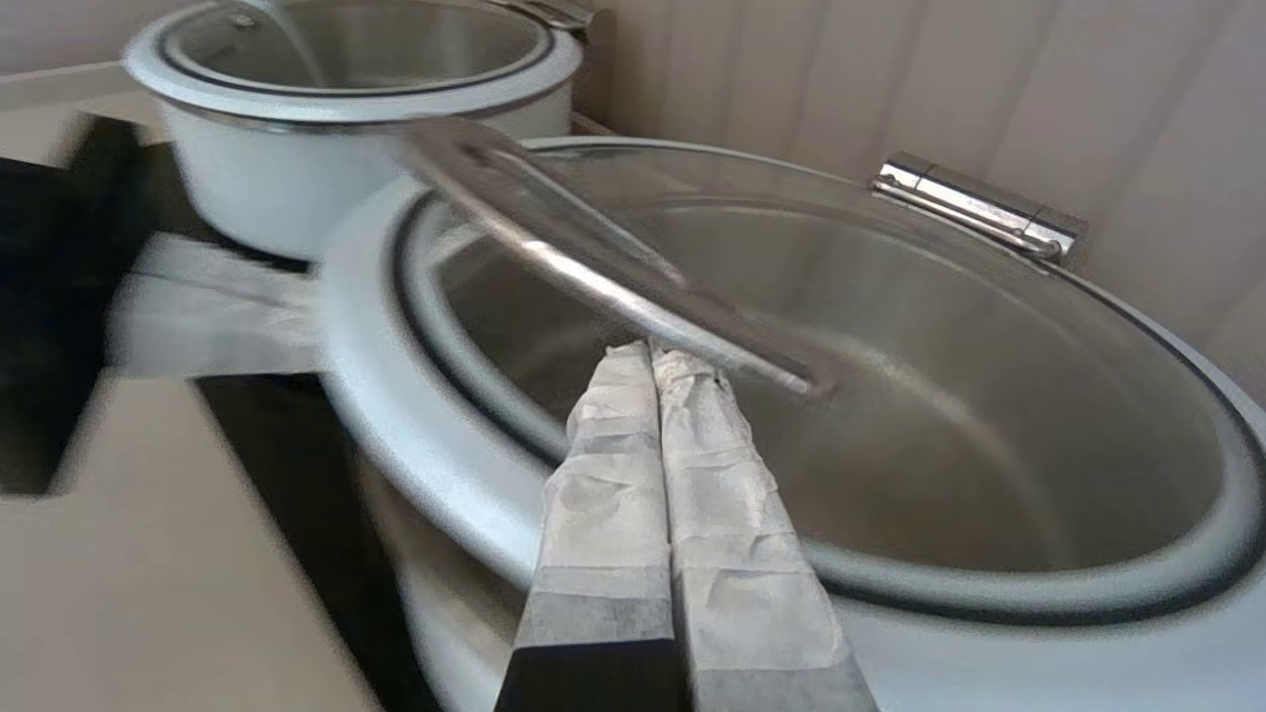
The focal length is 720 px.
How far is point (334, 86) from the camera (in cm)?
63.6
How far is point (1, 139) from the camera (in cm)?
68.2
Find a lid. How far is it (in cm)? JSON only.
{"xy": [318, 58], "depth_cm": 62.3}
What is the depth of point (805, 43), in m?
0.512
